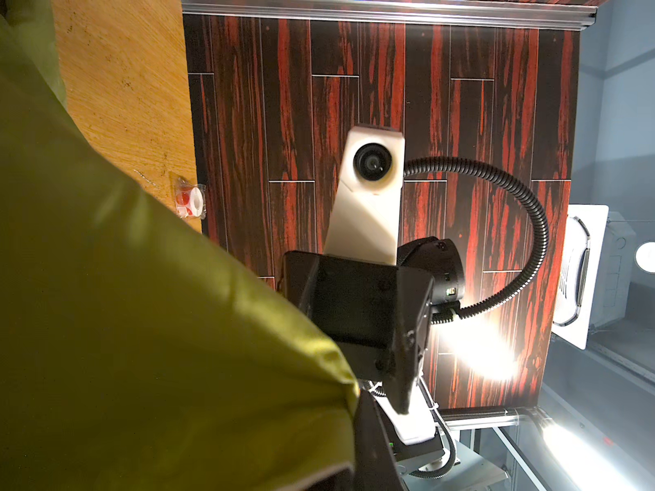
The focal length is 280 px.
The photo places the spot at 358,461 at a depth of 65 mm.
From the viewpoint of this photo, the spot at 644,339 is 1954 mm away.
The straight-line distance between the spot at 644,339 and the spot at 539,429 is 2244 mm.
From the viewpoint of this photo, the spot at 385,468 is 63 mm away.
Between the spot at 439,122 and the spot at 526,394, the greater distance from the camera belongs to the spot at 526,394.
The 3D distance between the spot at 358,461 and the spot at 385,468 comes to 6 mm.
